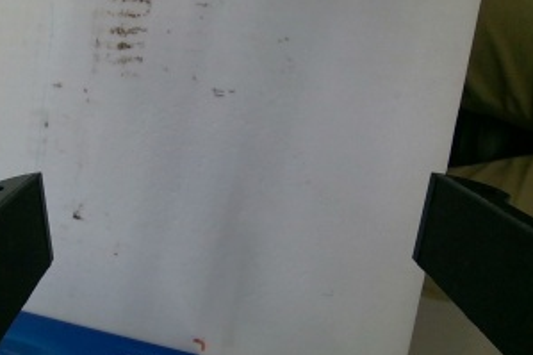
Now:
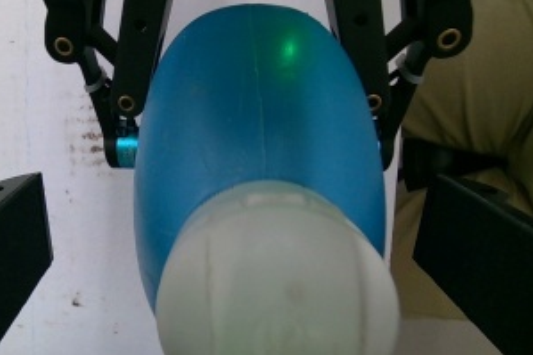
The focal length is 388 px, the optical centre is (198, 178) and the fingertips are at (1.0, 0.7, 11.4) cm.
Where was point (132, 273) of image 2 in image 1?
[142, 189]
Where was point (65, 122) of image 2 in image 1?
[94, 14]
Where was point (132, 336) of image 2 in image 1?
[133, 260]
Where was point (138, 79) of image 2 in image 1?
out of view
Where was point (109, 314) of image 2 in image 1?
[111, 233]
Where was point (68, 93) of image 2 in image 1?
out of view
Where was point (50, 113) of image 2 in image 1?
[80, 2]
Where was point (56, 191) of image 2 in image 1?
[73, 90]
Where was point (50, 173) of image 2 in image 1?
[70, 69]
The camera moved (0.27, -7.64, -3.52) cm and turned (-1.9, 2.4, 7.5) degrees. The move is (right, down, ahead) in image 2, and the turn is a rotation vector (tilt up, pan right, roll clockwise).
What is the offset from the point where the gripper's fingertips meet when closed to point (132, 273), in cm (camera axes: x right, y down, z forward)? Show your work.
In image 1: (142, 189)
Lens distortion: small
Corrected for the turn = (142, 189) rotated by (1.9, -2.4, -7.5) degrees = (126, 185)
Parallax in y = 185 - 273 = -88 px
Pixels from centre = 185 - 178 = 7 px
Depth = (focal length · move down - pixels from centre · move ahead) / parallax = (388 · (-7.64) - 7 · (-3.52)) / (-88) = (-2964.32 - (-24.64)) / (-88) = -2939.68 / (-88) = 33.4 cm
Right of the camera = (x - centre x) · depth / focal length = (132 - 198) · 33.4 / 388 = -5.7 cm
Down from the camera = (y - centre y) · depth / focal length = (273 - 178) · 33.4 / 388 = 8.2 cm
From the fingertips = (right, down, depth) - fingertips = (-5.7, 8.2, 33.4) - (1.0, 0.7, 11.4) = (-6.7, 7.5, 22.0) cm
Between the fingers? no
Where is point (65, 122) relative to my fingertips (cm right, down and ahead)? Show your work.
In image 1: (94, 14)
Lens distortion: small
Corrected for the turn = (94, 14) rotated by (1.9, -2.4, -7.5) degrees = (53, 13)
Parallax in y = 13 - 122 = -109 px
Pixels from centre = 13 - 178 = -165 px
Depth = (focal length · move down - pixels from centre · move ahead) / parallax = (388 · (-7.64) - (-165) · (-3.52)) / (-109) = (-2964.32 - 580.8) / (-109) = -3545.12 / (-109) = 32.5 cm
Right of the camera = (x - centre x) · depth / focal length = (65 - 198) · 32.5 / 388 = -11.1 cm
Down from the camera = (y - centre y) · depth / focal length = (122 - 178) · 32.5 / 388 = -4.7 cm
From the fingertips = (right, down, depth) - fingertips = (-11.1, -4.7, 32.5) - (1.0, 0.7, 11.4) = (-12.1, -5.4, 21.1) cm
Between the fingers? no
